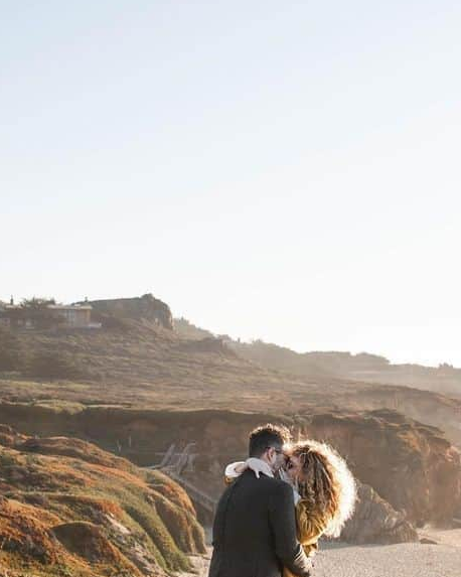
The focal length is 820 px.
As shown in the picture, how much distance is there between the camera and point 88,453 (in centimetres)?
3323

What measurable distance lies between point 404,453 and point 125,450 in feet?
46.8

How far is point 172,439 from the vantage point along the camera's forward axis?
137ft

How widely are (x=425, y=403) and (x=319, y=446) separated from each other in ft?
218

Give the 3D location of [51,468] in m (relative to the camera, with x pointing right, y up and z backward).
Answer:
(-6.05, -6.25, -28.64)

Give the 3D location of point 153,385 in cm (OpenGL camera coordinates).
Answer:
(-620, -813, -6812)

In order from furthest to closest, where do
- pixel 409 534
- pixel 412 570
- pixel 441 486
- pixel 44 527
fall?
1. pixel 441 486
2. pixel 409 534
3. pixel 412 570
4. pixel 44 527

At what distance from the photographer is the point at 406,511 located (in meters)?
40.3

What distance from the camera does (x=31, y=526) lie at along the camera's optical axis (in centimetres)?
2028

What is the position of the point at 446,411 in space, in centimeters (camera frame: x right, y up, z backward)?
(1891, -1093, -7037)

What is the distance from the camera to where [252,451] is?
6.20 meters

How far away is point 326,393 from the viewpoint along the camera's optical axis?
245 feet

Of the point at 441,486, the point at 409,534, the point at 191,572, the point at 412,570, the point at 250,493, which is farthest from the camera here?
the point at 441,486

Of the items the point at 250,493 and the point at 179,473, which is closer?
the point at 250,493

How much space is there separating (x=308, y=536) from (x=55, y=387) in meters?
53.1

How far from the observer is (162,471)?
38.0 meters

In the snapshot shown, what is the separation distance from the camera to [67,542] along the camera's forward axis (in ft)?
68.6

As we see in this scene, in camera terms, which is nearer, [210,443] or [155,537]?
[155,537]

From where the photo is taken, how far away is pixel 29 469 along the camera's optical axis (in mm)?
27733

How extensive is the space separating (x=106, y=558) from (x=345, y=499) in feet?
52.0

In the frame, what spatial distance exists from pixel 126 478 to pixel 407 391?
44.0 m

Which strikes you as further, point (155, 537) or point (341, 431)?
point (341, 431)

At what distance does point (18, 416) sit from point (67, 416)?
8.30 feet
